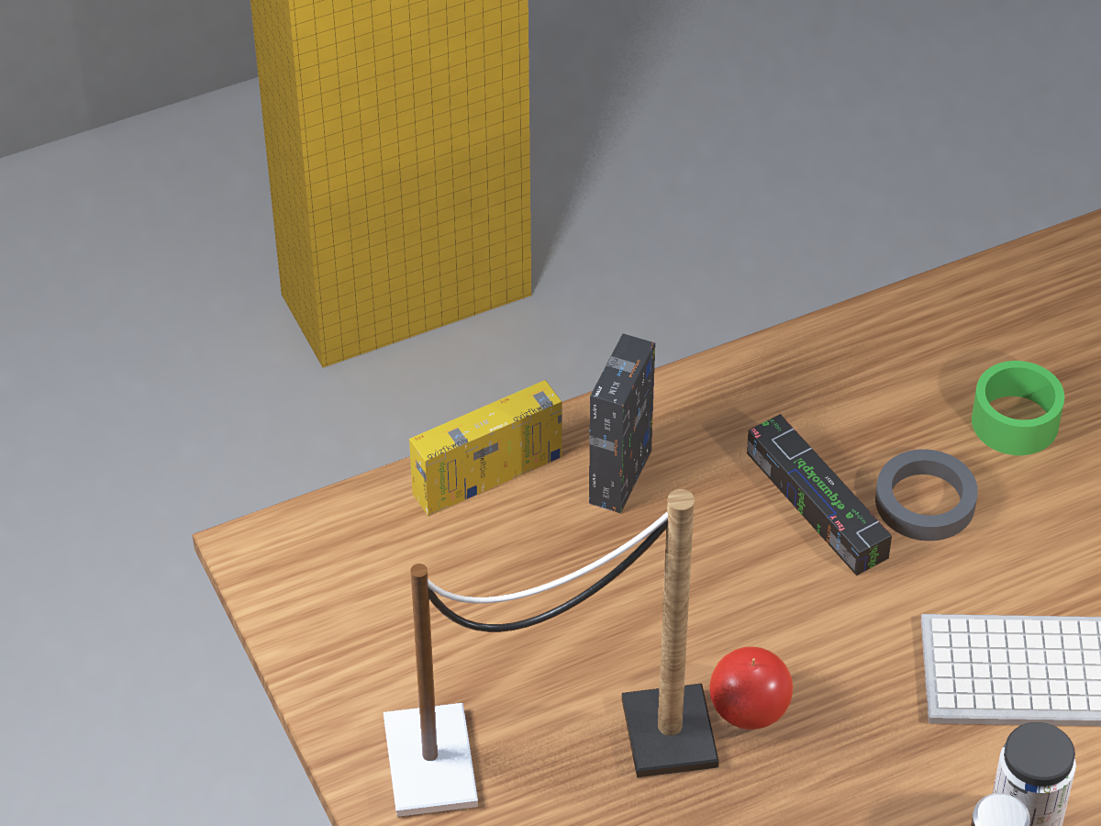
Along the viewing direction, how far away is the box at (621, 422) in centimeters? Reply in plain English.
Somewhere near 303 centimetres.
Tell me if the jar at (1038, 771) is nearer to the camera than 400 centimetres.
yes
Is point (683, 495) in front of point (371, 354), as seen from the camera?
yes
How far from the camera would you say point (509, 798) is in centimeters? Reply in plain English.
Somewhere near 291 centimetres.
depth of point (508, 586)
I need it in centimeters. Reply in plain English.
About 308 centimetres.
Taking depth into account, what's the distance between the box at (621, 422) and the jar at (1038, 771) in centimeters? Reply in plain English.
~57 centimetres
